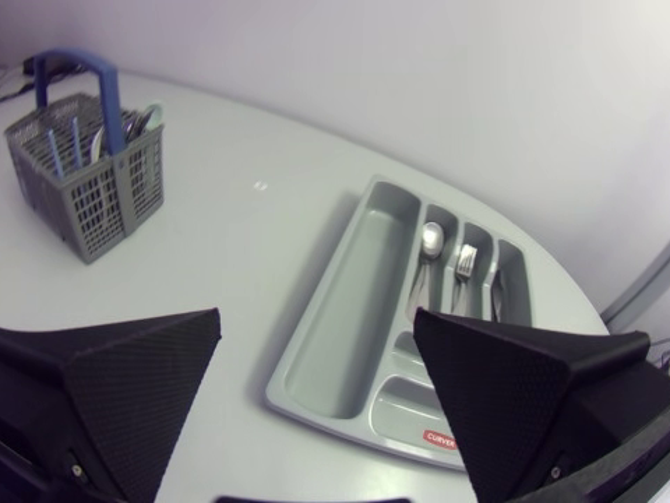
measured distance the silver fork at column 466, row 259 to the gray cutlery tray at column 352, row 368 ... 26.1 cm
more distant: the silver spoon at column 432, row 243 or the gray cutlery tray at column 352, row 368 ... the silver spoon
